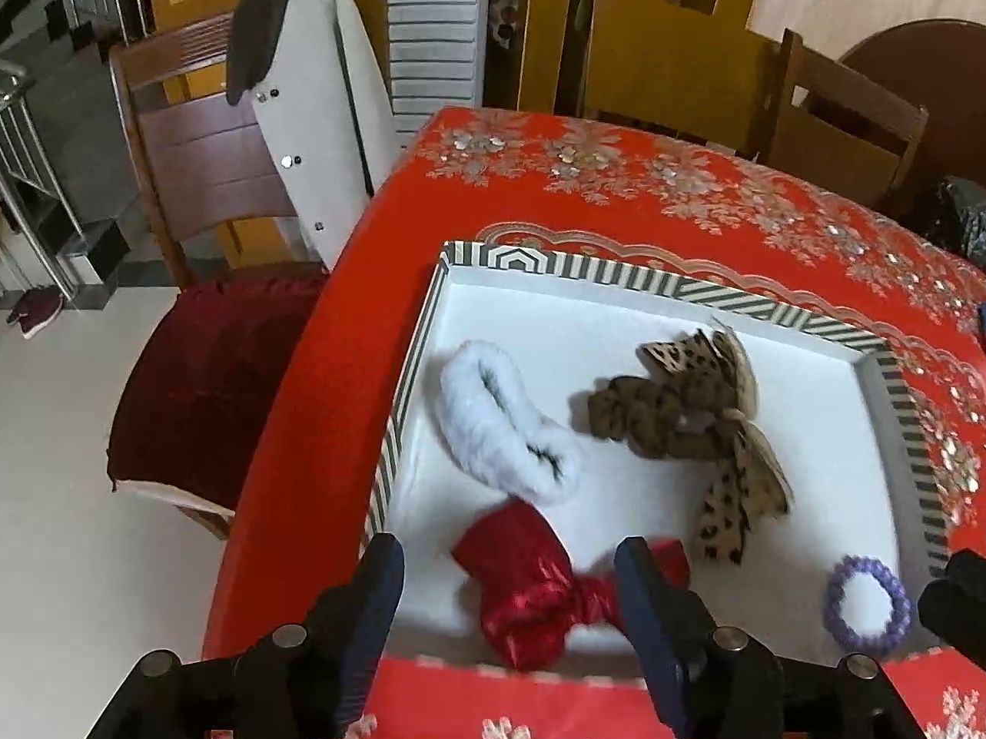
Question: Does the part of the white tray at 839,419 lie within pixel columns width / 2 to width?
Options: no | yes
Answer: yes

Question: For someone facing the lens head-on, which arm, left or right, could reach the white tray at 839,419 without crossing their body?
Options: left | right
Answer: left

Question: For the slowest grab of the leopard-print bow at 706,371, should the gripper parked at the left or right edge of the picture be used?
Options: left | right
Answer: left

Question: From the camera's view, to catch the leopard-print bow at 706,371 before it topples sideways into the red satin bow at 510,551, put the support on its right or left side?
Options: left | right
Answer: left

